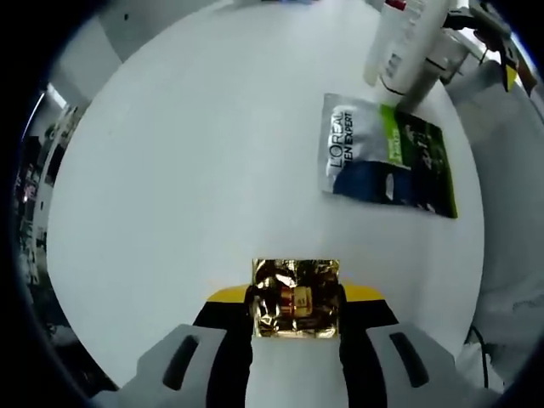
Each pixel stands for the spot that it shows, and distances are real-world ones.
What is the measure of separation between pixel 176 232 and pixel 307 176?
0.123m

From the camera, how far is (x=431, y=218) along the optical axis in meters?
0.132

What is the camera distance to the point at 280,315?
0.378 feet

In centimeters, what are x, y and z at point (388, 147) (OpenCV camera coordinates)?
(9.5, -5.9, 14.6)

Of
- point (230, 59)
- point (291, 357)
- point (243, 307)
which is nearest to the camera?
point (243, 307)

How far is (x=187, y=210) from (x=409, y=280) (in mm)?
201

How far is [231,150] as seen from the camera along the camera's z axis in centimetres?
15.1

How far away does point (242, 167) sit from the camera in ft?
0.482

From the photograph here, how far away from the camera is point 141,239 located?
0.440 ft

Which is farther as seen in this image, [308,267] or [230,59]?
[230,59]

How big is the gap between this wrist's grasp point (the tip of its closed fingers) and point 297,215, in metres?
0.049

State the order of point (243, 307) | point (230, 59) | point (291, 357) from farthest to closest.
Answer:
point (230, 59), point (291, 357), point (243, 307)

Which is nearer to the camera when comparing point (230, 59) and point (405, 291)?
point (405, 291)

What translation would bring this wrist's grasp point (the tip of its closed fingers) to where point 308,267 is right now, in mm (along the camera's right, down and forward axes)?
(17, -9, 2)

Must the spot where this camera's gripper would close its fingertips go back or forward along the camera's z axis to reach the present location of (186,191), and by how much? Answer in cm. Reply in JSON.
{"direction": "forward", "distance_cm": 1.9}

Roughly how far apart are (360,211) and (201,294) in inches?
5.74

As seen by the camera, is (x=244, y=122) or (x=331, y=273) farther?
(x=244, y=122)

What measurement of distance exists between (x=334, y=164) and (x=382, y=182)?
1.77 inches

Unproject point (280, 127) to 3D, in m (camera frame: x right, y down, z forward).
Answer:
(-0.008, -0.076, 0.155)

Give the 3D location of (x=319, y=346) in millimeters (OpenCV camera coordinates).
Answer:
(24, 108, 111)

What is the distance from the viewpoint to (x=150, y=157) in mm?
155

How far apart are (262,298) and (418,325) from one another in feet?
0.484

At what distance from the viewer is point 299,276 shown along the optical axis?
4.85 inches

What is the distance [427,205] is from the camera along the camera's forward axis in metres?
0.133

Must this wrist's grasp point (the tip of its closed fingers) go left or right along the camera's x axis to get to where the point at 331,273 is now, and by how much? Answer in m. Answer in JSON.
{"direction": "right", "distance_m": 0.033}

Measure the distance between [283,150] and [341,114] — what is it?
7.2cm

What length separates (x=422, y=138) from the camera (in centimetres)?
14.8
